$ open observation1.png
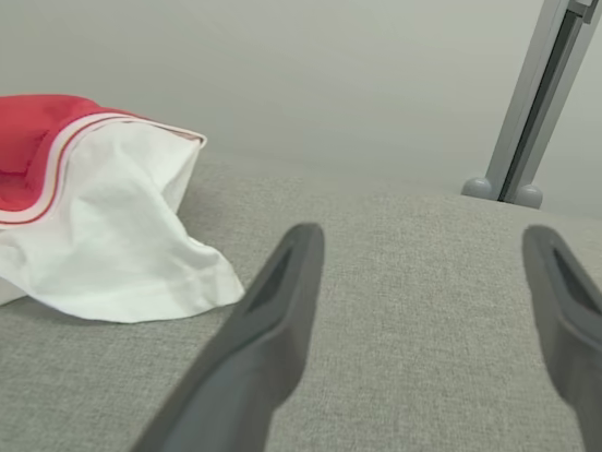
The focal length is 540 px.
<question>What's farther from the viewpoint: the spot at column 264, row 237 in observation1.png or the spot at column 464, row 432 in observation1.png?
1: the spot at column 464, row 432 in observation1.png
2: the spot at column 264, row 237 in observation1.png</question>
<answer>2: the spot at column 264, row 237 in observation1.png</answer>
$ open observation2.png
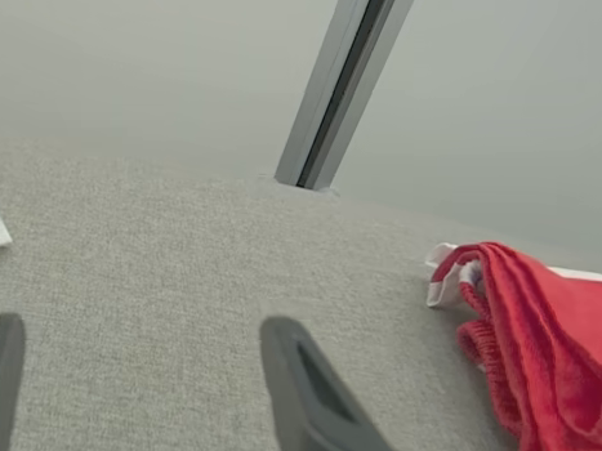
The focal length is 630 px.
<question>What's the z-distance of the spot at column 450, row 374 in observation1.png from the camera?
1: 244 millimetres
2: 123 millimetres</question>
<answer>1: 244 millimetres</answer>
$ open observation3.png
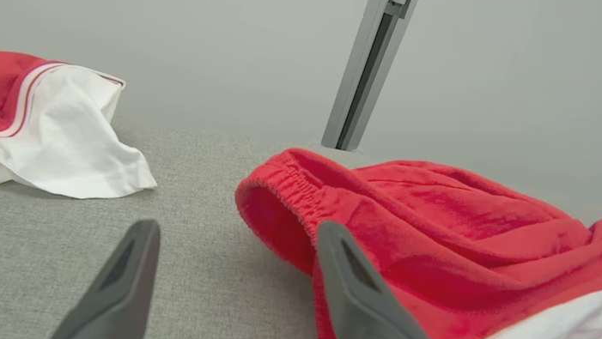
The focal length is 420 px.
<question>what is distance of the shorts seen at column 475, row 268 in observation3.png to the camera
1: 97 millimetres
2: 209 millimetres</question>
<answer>2: 209 millimetres</answer>
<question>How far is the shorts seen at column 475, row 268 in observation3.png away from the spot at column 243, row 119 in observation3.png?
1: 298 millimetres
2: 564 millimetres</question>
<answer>2: 564 millimetres</answer>
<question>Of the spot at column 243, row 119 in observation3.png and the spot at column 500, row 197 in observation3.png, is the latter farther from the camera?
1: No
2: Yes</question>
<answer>1: No</answer>
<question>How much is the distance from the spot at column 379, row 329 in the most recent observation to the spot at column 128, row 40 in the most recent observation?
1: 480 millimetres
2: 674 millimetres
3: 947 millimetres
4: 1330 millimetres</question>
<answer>2: 674 millimetres</answer>
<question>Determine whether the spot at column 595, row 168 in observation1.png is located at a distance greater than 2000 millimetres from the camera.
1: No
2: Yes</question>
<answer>1: No</answer>
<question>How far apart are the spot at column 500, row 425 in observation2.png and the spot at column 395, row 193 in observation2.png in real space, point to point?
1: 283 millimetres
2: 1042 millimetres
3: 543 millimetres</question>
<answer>3: 543 millimetres</answer>
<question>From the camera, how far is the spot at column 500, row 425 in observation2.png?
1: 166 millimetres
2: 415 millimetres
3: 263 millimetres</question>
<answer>3: 263 millimetres</answer>
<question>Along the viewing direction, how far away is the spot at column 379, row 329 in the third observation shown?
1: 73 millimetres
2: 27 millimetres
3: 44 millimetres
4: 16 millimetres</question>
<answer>1: 73 millimetres</answer>
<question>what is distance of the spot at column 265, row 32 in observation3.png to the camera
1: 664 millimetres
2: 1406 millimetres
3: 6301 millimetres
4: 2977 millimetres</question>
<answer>1: 664 millimetres</answer>
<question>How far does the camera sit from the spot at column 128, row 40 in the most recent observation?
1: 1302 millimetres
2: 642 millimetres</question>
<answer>2: 642 millimetres</answer>
